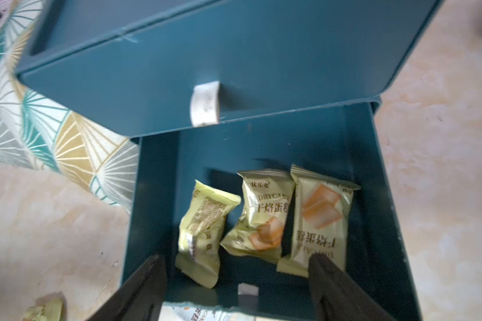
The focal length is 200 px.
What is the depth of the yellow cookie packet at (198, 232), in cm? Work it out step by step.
True span: about 3.7 cm
Edge pixels: (179, 227), (220, 239)
Span in the image = sqrt((220 - 179)^2 + (239 - 227)^2) = 43 px
Distance = focal length * true span / span in the image = 200 * 3.7 / 43 = 17.2 cm
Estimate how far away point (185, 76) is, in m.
0.11
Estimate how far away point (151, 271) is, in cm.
8.3
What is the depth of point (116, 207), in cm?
34.3
